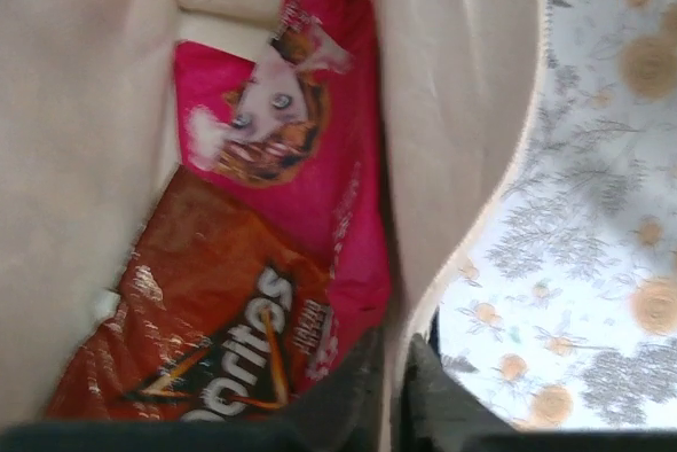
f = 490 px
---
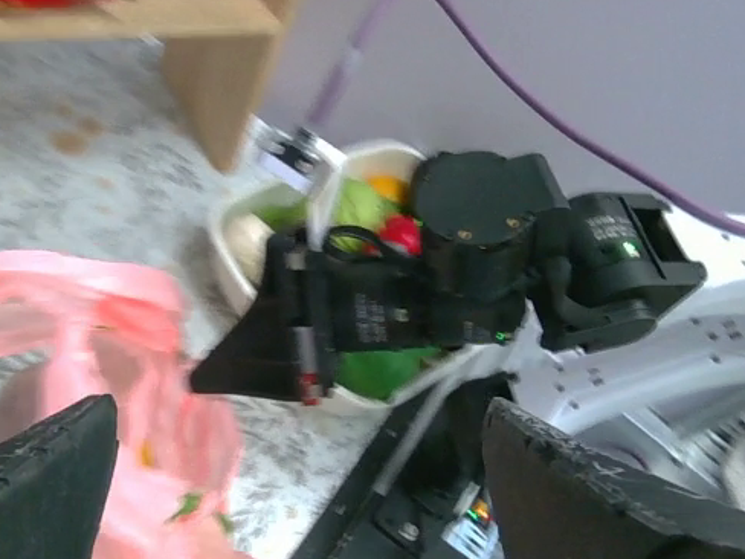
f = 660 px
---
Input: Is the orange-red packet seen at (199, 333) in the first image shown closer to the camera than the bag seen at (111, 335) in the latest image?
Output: yes
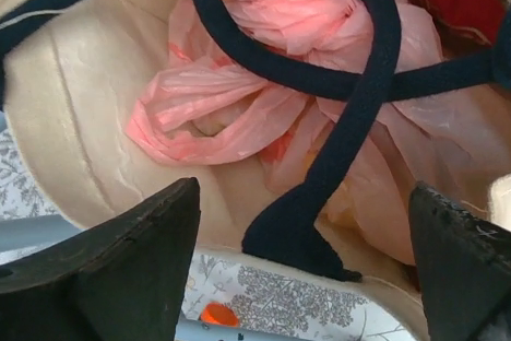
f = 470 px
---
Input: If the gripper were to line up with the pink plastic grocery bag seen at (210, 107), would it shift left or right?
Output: left
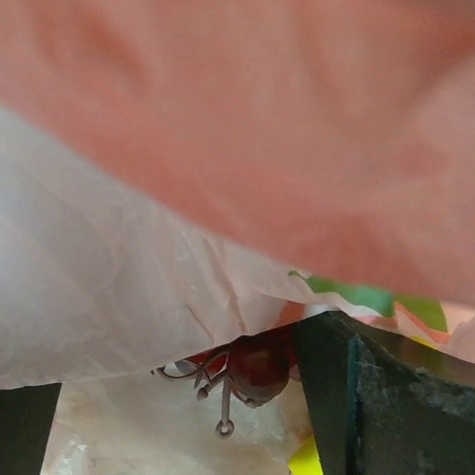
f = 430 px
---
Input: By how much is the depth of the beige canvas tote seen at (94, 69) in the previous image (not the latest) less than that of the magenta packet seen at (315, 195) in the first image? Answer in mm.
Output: 71mm
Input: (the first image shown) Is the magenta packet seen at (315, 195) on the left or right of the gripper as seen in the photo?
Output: left
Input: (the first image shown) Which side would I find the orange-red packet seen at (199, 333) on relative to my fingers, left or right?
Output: left
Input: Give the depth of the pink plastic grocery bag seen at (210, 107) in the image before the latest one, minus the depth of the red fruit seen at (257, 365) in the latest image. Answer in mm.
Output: 116mm
